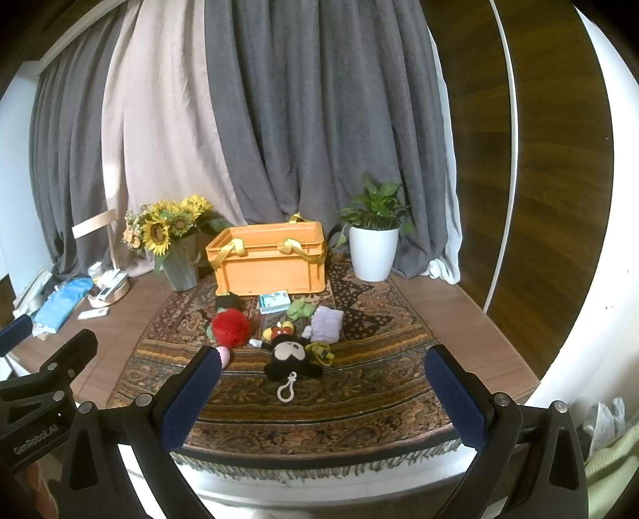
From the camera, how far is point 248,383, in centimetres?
37.7cm
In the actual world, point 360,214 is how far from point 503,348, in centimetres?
47.9cm
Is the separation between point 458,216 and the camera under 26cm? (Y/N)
N
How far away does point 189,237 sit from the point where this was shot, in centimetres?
60.9cm
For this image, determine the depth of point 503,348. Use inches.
16.0in
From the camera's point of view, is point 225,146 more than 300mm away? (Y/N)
Y
